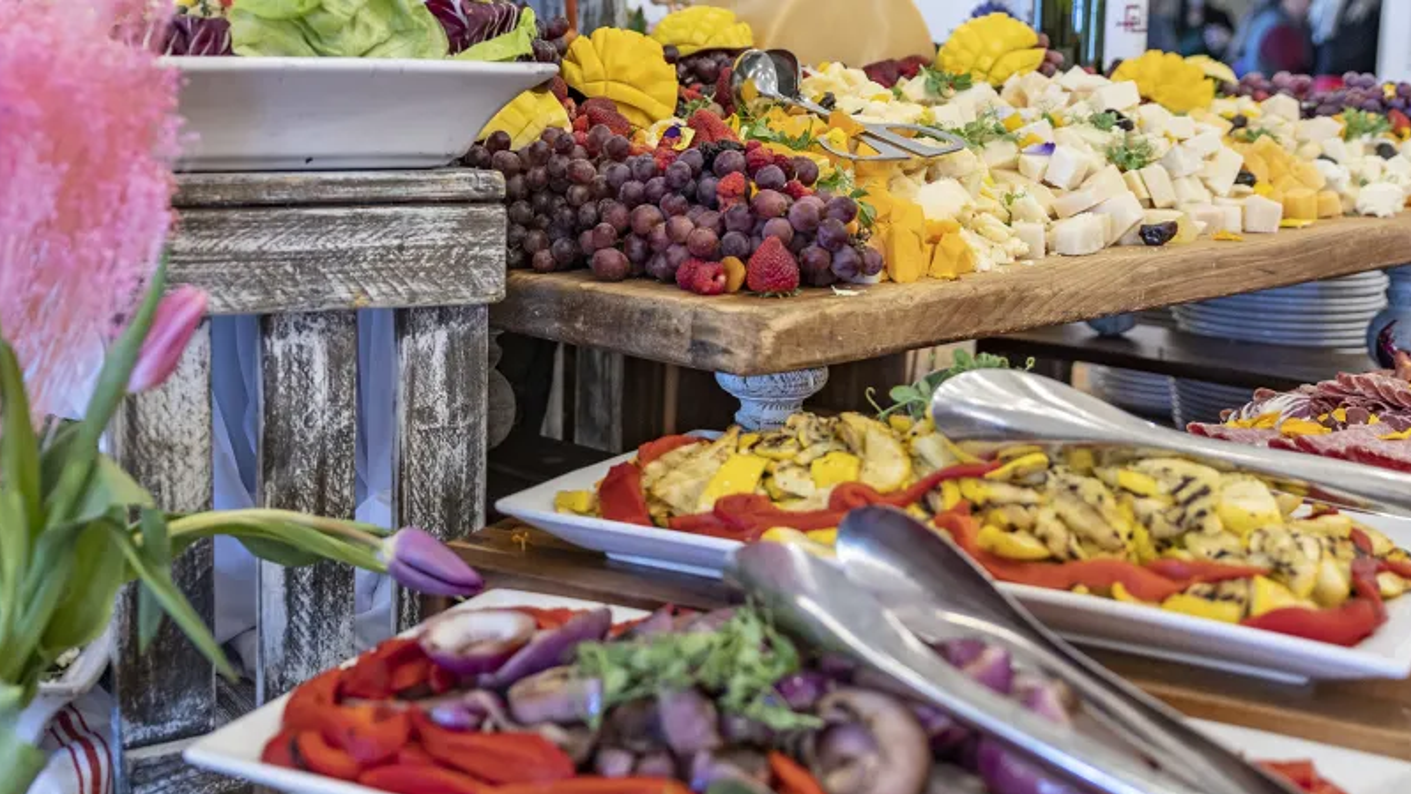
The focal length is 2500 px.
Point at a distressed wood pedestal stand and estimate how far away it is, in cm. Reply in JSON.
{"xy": [299, 441], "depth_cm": 134.1}
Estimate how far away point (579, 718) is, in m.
0.919
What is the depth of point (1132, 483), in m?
1.134
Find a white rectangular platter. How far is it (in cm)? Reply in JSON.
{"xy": [1068, 603], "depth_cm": 106.2}
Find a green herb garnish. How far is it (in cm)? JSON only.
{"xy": [704, 667], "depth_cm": 91.1}
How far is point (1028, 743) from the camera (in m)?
0.866
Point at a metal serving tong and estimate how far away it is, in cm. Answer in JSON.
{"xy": [1097, 763], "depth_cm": 85.3}
